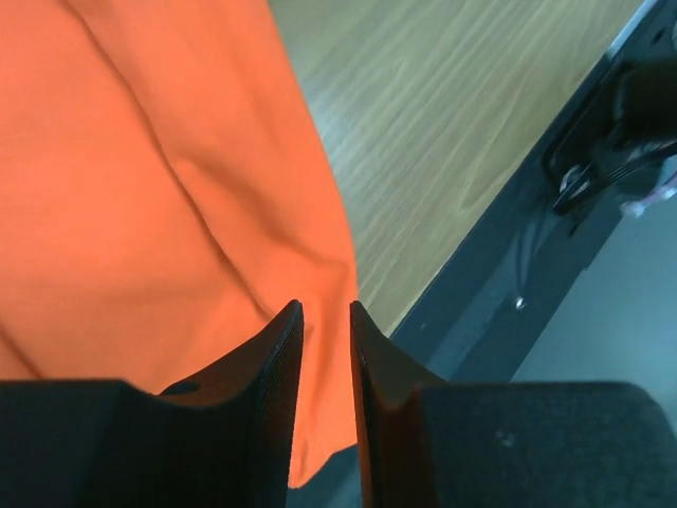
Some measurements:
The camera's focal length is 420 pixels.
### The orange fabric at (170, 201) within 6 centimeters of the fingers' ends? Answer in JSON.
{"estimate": false}

